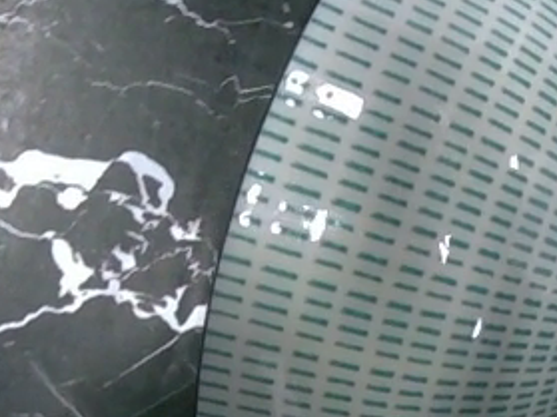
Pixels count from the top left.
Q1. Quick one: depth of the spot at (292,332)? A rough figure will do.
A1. ~104 millimetres

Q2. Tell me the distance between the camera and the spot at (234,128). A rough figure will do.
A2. ~299 millimetres

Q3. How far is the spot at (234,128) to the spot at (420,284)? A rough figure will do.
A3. ~201 millimetres

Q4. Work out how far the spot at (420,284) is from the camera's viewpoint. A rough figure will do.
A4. ~103 millimetres

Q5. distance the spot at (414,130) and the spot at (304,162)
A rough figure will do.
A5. ~13 millimetres

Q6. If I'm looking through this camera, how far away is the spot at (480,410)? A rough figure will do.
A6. ~108 millimetres

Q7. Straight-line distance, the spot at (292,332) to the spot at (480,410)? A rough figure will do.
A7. ~27 millimetres

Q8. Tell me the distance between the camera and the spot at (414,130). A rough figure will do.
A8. ~102 millimetres

